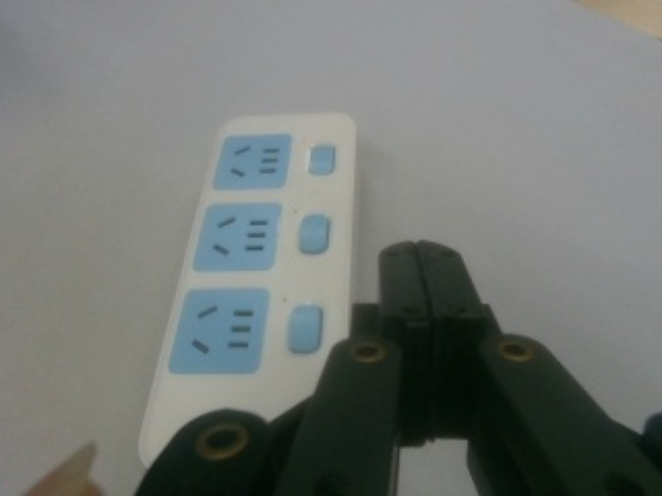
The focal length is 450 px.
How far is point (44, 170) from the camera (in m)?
0.25
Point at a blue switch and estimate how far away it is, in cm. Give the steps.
Pixel: (305, 325)
Edge pixels: (305, 304), (305, 352)
Size in the image = 352 - 304 = 48 px
Real size ≈ 1.8 cm
Distance from the camera = focal length · real size / size in the image = 450 · 1.8 / 48 = 16.9 cm
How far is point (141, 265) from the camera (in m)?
0.22
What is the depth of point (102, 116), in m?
0.27
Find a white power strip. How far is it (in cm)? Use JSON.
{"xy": [261, 304], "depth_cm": 17.2}
